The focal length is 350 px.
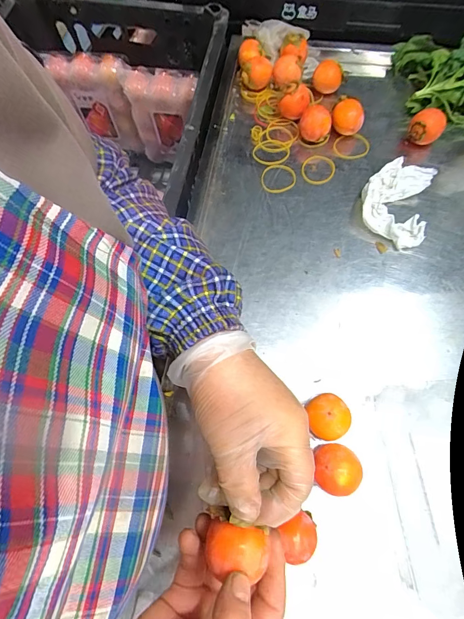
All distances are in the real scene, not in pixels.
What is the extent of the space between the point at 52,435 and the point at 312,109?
19.65 inches

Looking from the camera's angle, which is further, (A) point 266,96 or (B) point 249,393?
(A) point 266,96

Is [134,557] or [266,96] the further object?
[266,96]

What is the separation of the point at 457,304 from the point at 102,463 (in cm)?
41.5

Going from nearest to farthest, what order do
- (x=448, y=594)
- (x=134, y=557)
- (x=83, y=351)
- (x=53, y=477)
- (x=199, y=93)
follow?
1. (x=53, y=477)
2. (x=83, y=351)
3. (x=134, y=557)
4. (x=448, y=594)
5. (x=199, y=93)

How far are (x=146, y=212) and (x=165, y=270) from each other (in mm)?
65

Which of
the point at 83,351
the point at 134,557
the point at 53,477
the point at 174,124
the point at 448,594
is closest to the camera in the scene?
the point at 53,477

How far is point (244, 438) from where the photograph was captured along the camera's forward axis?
0.679 ft

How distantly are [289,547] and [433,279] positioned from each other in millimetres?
330

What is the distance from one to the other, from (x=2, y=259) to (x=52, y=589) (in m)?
0.110

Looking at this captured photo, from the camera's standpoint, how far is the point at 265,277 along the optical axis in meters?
0.420

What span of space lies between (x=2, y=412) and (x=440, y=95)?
630 millimetres

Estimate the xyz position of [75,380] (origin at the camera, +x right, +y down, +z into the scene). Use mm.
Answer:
(-63, 28, 139)

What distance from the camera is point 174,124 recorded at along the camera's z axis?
61.3cm

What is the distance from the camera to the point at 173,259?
0.247m

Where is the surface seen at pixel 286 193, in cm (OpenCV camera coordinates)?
(7.3, -15.6, 46.8)

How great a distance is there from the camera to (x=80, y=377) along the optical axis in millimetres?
142

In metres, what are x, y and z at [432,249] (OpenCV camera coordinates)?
(0.248, -0.074, 0.429)

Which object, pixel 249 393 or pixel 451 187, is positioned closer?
pixel 249 393

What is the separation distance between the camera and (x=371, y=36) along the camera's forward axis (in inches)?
21.92

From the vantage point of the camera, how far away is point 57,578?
0.116m

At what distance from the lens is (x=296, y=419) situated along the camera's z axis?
215mm

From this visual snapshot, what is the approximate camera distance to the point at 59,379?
0.434 feet
